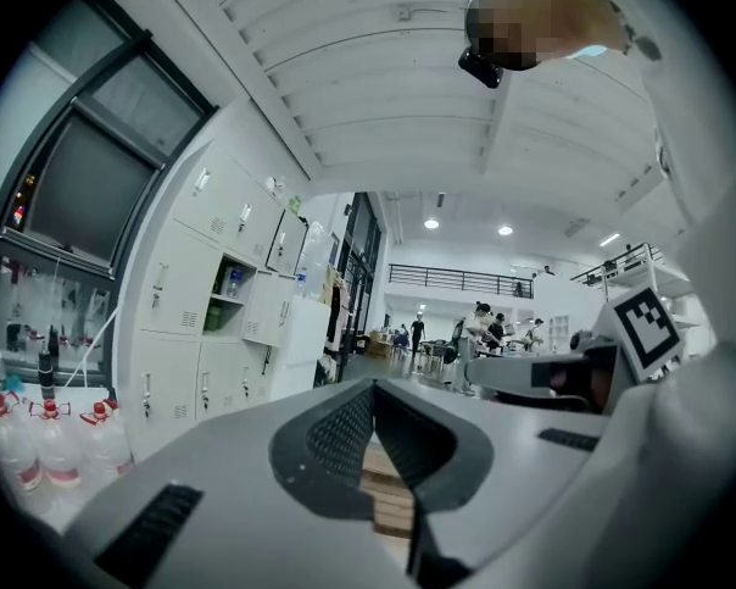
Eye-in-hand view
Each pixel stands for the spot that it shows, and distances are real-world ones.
**Between the point at column 408, row 260 and the point at column 498, row 282, what's the distance? Roughly is fine.**
10 feet

**is the point at column 498, row 282 further away than 30 feet from cam
Write 1 for yes and 0 for no.**
0

**Checking: how far is the point at column 379, row 268 from my camera right now? Roughly is fine.**
19 feet

**how far between the point at column 379, row 268 and the point at column 509, row 231
Roughly is fine.**
15 feet

**Does the point at column 509, row 231 appear closer to the camera than the point at column 522, row 370 in this picture? Write 1 for yes and 0 for no.**
0

**Is the point at column 408, row 260 at less than 50 feet from the camera? Write 1 for yes and 0 for no.**
1

